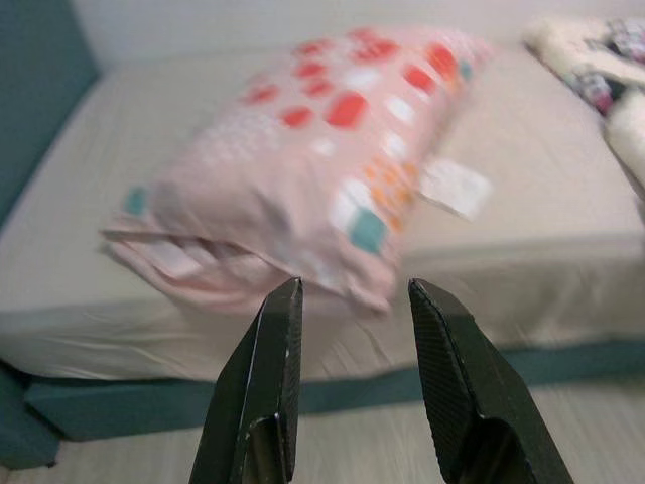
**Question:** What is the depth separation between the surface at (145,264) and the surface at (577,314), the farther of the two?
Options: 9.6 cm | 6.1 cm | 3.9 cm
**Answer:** 9.6 cm

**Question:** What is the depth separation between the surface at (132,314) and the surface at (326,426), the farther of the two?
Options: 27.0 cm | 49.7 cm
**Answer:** 27.0 cm

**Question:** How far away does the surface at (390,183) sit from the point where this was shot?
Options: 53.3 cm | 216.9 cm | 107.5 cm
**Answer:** 53.3 cm

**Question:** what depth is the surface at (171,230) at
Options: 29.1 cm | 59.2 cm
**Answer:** 59.2 cm

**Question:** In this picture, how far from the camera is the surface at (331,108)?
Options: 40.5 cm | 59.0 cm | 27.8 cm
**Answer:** 59.0 cm

